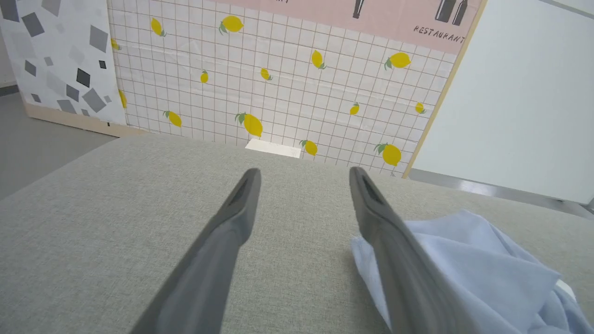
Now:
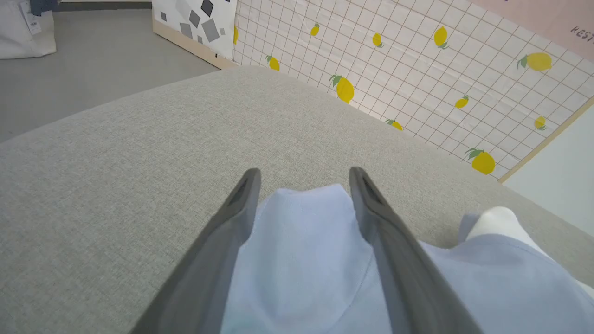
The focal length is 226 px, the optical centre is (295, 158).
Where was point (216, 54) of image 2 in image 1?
[108, 123]
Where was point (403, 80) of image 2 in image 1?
[300, 103]
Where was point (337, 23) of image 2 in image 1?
[223, 67]
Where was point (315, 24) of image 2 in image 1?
[203, 71]
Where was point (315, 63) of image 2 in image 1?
[216, 107]
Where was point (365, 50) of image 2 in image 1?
[258, 85]
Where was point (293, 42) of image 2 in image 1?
[187, 92]
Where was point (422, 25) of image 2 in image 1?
[298, 53]
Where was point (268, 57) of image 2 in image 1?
[166, 113]
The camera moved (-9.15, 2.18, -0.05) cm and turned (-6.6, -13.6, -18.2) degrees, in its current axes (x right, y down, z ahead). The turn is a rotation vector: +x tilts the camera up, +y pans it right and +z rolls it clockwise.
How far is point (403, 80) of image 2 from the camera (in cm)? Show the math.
In image 1: (300, 103)
Lens distortion: small
Corrected for the turn = (300, 103) rotated by (6.6, 13.6, 18.2) degrees = (378, 85)
Parallax in x = 378 − 403 = -25 px
Pixels from centre = 378 − 295 = 83 px
Depth = (focal length × move right − pixels from centre × move ahead) ÷ parallax = (226 × (-9.15) − 83 × (-0.05)) ÷ (-25) = (-2067.9 − (-4.15)) ÷ (-25) = -2063.75 ÷ (-25) = 82.5 cm
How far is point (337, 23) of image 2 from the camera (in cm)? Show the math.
In image 1: (223, 67)
Lens distortion: small
Corrected for the turn = (223, 67) rotated by (6.6, 13.6, 18.2) degrees = (312, 29)
Parallax in x = 312 − 337 = -25 px
Pixels from centre = 312 − 295 = 17 px
Depth = (focal length × move right − pixels from centre × move ahead) ÷ parallax = (226 × (-9.15) − 17 × (-0.05)) ÷ (-25) = (-2067.9 − (-0.85)) ÷ (-25) = -2067.05 ÷ (-25) = 82.7 cm
